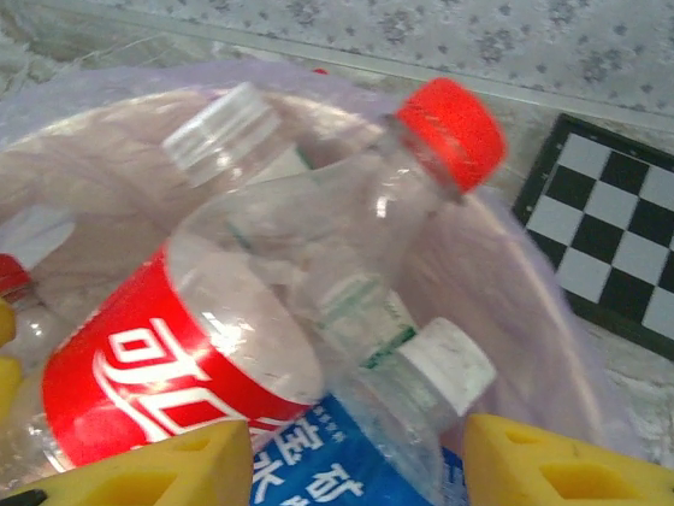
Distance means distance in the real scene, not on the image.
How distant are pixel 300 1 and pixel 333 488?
1.880ft

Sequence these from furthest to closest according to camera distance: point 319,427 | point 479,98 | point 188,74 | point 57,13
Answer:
point 57,13, point 479,98, point 188,74, point 319,427

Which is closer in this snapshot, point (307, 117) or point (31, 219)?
point (307, 117)

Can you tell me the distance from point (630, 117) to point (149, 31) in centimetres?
61.1

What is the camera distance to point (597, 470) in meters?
0.068

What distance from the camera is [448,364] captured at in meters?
0.145

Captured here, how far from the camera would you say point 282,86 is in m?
0.179

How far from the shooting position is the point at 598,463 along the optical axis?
0.223 feet

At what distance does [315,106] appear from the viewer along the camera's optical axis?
176 millimetres

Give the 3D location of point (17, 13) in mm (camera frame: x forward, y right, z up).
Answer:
(665, -440, 329)

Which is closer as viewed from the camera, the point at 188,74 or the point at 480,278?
the point at 480,278

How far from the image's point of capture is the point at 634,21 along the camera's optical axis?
452 mm

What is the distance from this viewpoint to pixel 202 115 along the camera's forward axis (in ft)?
0.531

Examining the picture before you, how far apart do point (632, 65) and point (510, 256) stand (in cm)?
47.8

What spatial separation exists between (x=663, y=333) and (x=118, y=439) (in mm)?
425

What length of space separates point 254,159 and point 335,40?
0.492m

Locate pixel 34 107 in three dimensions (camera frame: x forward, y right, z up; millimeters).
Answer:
(185, -117, 56)

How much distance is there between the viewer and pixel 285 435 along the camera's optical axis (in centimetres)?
13.0

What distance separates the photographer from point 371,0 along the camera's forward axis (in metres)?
0.532

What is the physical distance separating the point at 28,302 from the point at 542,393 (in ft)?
0.691

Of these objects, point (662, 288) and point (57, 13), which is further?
point (57, 13)

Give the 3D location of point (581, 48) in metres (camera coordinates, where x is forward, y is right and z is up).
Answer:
(0.496, 0.263, 0.219)

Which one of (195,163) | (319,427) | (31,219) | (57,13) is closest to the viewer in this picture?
(319,427)
